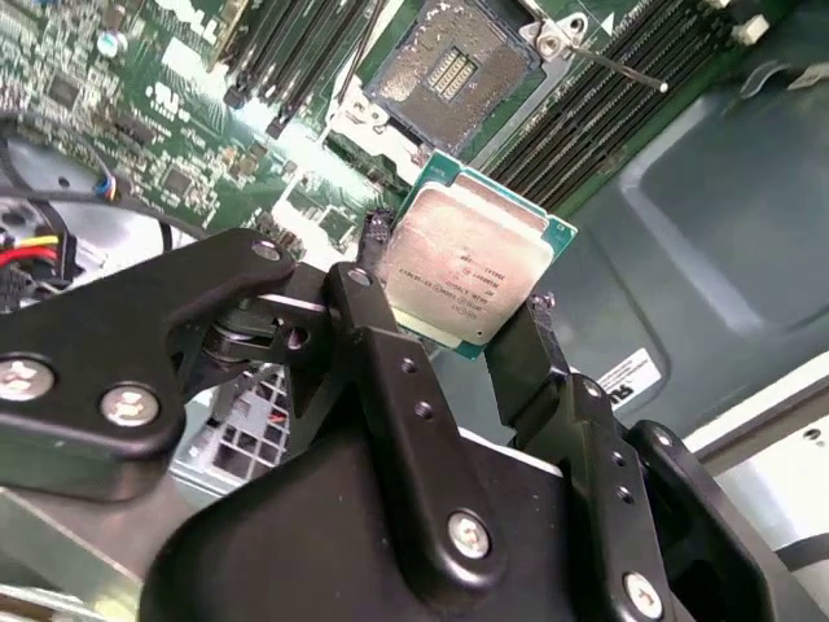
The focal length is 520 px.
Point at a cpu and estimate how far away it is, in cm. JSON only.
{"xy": [473, 266], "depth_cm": 14.7}
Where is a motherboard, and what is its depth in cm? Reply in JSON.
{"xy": [154, 77], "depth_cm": 22.2}
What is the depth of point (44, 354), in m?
0.06
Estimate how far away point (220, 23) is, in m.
0.21
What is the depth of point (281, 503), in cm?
6.2
